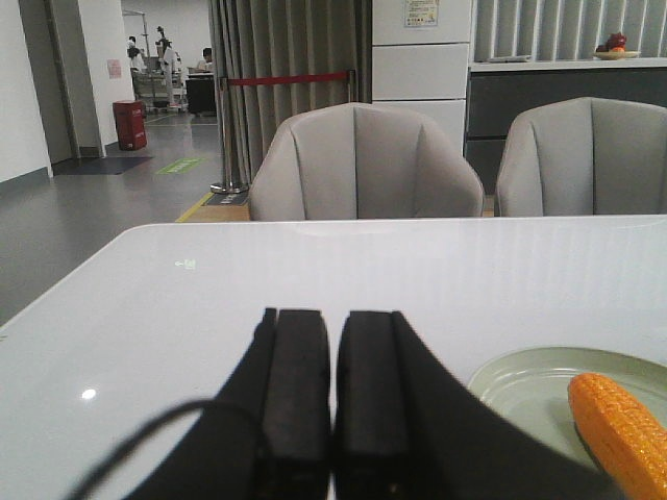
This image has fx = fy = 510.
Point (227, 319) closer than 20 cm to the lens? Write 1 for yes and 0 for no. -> 0
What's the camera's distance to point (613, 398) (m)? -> 0.34 m.
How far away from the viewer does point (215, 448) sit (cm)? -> 7 cm.
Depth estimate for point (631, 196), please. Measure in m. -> 1.13 m.
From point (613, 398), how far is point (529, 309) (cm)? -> 23 cm.
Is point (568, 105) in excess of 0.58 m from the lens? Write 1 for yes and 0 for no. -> 1
